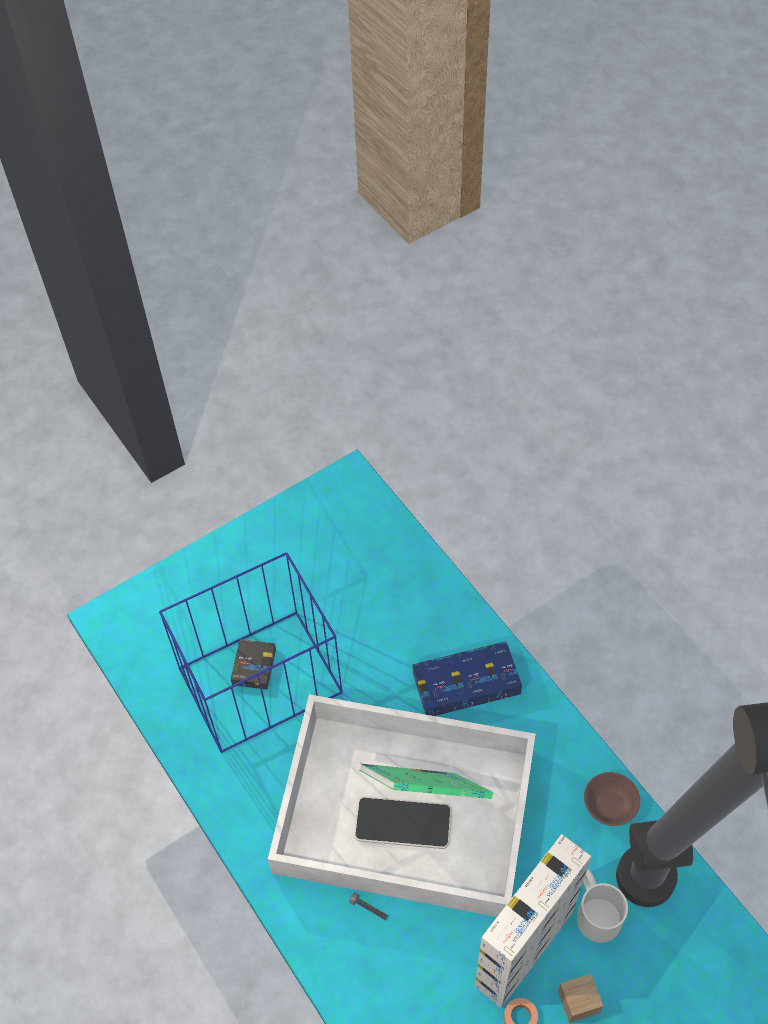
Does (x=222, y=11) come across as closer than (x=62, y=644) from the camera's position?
No

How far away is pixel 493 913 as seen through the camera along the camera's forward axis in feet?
7.032

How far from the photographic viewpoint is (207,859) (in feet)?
9.569

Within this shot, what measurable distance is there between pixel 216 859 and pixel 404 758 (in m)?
0.809

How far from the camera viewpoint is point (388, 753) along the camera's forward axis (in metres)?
2.312

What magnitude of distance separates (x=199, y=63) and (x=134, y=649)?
104.74 inches

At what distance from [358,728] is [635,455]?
1459 millimetres

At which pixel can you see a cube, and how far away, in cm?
(580, 998), 203.2 cm

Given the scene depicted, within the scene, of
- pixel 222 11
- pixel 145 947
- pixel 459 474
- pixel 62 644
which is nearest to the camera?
pixel 145 947

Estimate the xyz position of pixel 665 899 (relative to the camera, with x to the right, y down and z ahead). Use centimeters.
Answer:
(46.1, 63.4, 214.2)

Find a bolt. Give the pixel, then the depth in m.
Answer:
[367, 906], 2.156 m

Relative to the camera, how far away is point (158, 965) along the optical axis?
2.793 metres

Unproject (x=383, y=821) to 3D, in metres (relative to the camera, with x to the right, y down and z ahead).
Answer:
(-0.001, 0.529, 2.236)

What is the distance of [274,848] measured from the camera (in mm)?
2149

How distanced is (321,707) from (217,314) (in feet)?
5.878

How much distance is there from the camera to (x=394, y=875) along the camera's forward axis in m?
2.193

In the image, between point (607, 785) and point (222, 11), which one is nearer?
point (607, 785)

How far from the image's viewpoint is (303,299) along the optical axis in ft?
12.546

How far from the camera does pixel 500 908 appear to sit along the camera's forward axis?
211.3 centimetres
